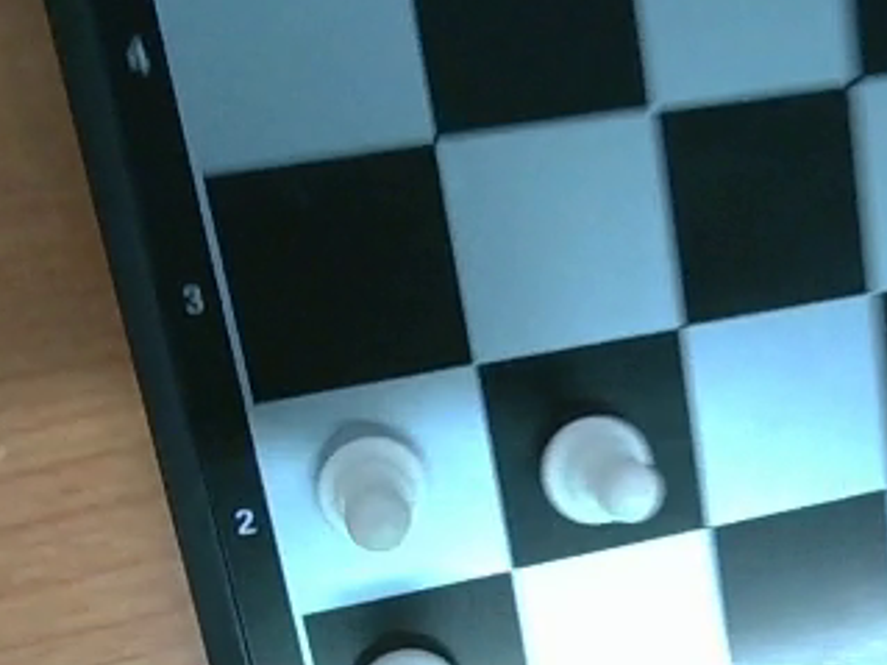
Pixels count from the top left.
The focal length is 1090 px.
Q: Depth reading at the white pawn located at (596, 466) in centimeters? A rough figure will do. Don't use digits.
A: Sixteen centimetres
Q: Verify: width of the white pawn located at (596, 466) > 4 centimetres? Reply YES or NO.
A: NO
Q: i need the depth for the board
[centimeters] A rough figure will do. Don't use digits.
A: Sixteen centimetres
